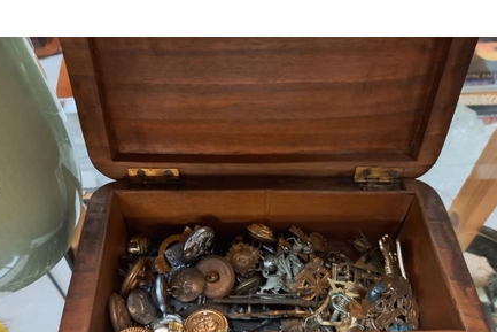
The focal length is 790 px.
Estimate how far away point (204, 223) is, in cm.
51.2
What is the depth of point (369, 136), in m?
0.48
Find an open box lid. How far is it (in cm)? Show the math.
Location: (265, 103)
Opposite edges: (76, 100), (455, 100)
Apparent span = 455 - 76 = 379 px
Actual span ≈ 21.9 cm
Depth = focal length · actual span / apparent span = 790 · 21.9 / 379 = 45.6 cm
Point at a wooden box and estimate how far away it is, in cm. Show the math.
Location: (274, 179)
Opposite edges: (85, 221), (433, 190)
Apparent span = √((433 - 85)² + (221 - 190)²) = 349 px
Actual span ≈ 20.1 cm
Depth = focal length · actual span / apparent span = 790 · 20.1 / 349 = 45.5 cm
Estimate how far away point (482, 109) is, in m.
0.66
